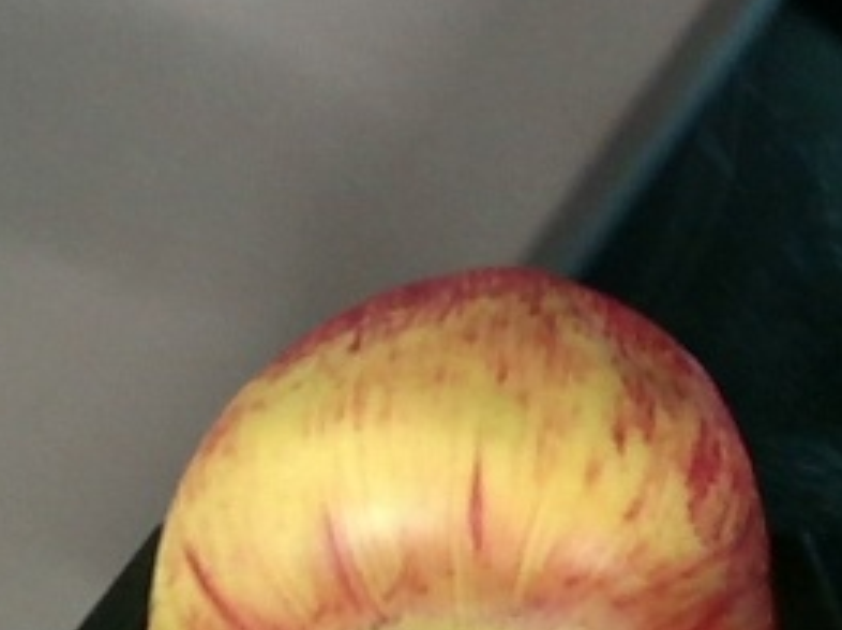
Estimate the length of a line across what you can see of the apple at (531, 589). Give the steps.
Real size ~ 6.2 cm
Opposite edges: (152, 589), (772, 589)
Apparent size = 772 - 152 = 620 px
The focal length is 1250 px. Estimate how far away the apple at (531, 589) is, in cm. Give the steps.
Distance from the camera = focal length * real size / apparent size = 1250 * 6.2 / 620 = 12.5 cm
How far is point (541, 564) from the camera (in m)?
0.115
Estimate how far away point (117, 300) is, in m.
0.352
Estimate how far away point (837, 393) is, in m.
0.352
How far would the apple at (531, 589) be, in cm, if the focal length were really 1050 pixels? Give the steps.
Distance from the camera = focal length * real size / apparent size = 1050 * 6.2 / 620 = 10.5 cm
